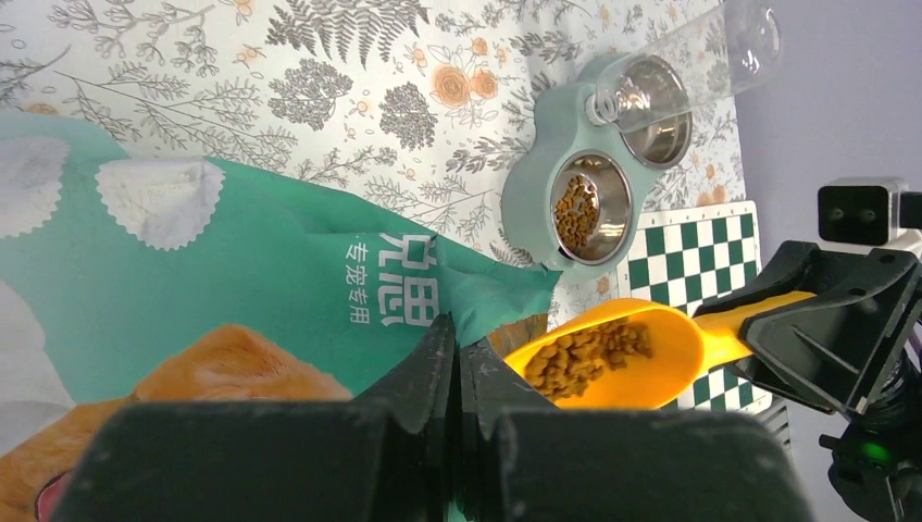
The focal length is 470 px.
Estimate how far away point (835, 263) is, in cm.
29.8
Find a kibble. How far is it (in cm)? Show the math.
Pixel: (574, 209)
Edges: (571, 179), (581, 247)
Apparent size = √((581 − 571)² + (247 − 179)²) = 69 px
Real size ≈ 7.5 cm
Distance = focal length × real size / apparent size = 470 × 7.5 / 69 = 51.1 cm
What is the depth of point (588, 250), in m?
0.521
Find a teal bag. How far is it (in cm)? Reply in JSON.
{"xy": [161, 249], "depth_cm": 18.5}
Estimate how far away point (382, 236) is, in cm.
16.1
